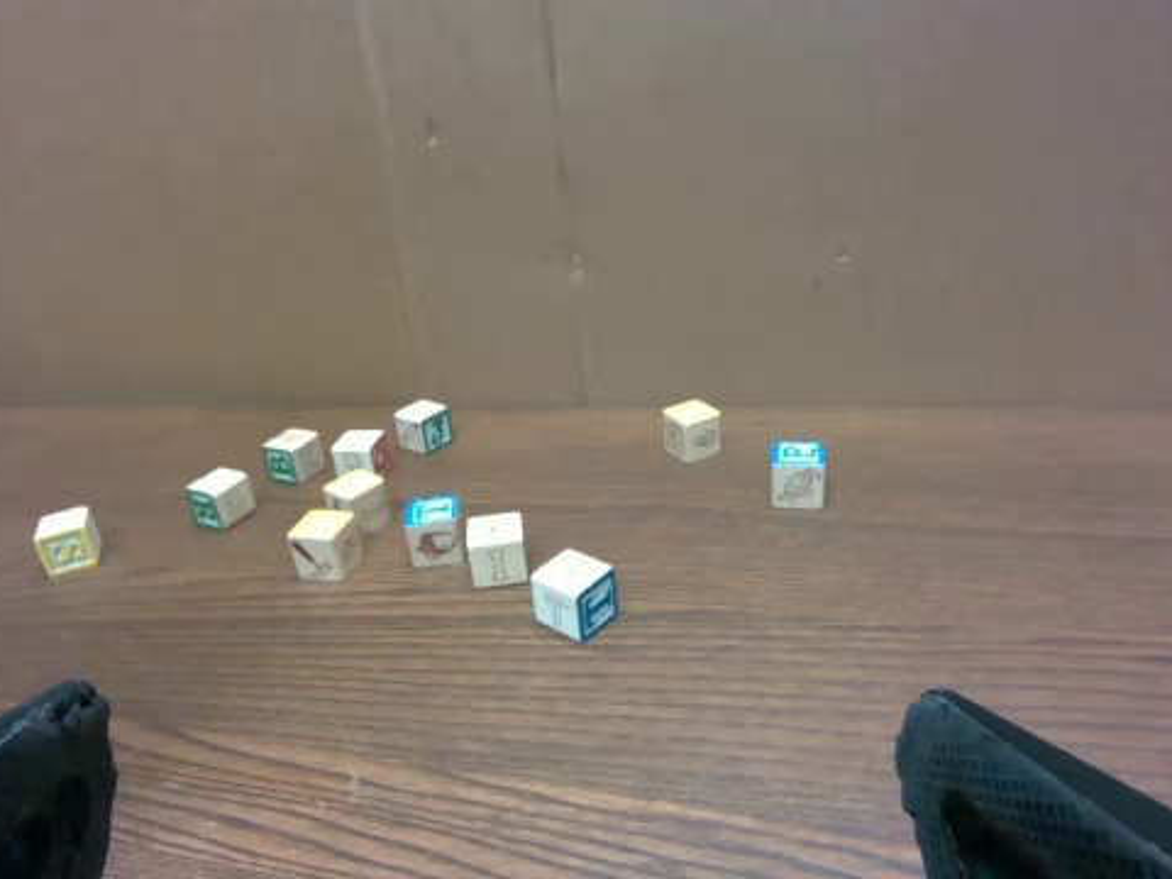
Tell me the width of the printed cube at 575,577 in the real world. No need to be exact.
4 centimetres.
camera to the green-faced cube at 223,501 distance pls
No need to be exact.
54 centimetres.
